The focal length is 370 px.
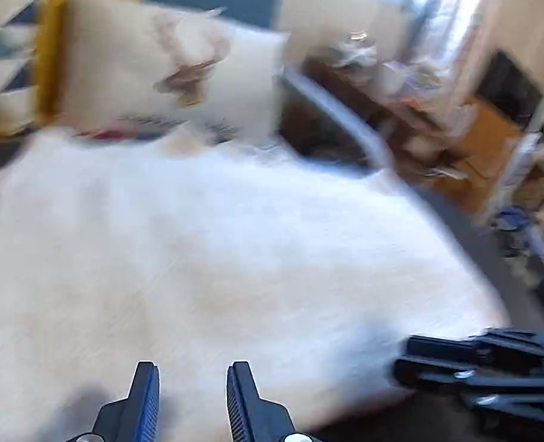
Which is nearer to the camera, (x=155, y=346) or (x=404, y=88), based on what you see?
(x=155, y=346)

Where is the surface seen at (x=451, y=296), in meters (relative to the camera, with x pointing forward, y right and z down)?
(0.318, 0.176, 0.064)

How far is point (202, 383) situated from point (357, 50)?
1.33 meters

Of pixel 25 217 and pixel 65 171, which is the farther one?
pixel 65 171

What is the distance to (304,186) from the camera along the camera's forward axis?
0.35 metres

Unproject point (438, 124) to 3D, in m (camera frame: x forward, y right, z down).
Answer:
(1.215, 0.619, -0.362)

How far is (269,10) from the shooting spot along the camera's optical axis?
35.15 inches

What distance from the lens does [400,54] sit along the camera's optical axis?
1.36 meters

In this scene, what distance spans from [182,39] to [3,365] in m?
0.72

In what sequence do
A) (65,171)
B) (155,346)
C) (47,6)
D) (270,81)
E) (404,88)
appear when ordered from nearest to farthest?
1. (155,346)
2. (65,171)
3. (47,6)
4. (270,81)
5. (404,88)

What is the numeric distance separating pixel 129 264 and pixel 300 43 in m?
1.34

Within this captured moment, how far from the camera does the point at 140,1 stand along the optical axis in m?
0.63

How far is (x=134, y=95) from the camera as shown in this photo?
66.4 cm

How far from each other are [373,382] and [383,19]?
1.66m

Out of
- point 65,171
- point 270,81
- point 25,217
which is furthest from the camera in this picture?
point 270,81

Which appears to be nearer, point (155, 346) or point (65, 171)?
point (155, 346)

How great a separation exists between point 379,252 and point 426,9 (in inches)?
61.94

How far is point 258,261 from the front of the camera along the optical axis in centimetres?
23.6

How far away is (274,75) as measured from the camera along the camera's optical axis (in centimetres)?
87.7

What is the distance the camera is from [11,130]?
22.44 inches

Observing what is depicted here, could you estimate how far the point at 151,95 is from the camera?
2.242 ft

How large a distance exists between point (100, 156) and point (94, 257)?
0.11 meters

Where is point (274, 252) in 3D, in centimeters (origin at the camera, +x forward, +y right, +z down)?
(25.2, 0.2, 2.1)
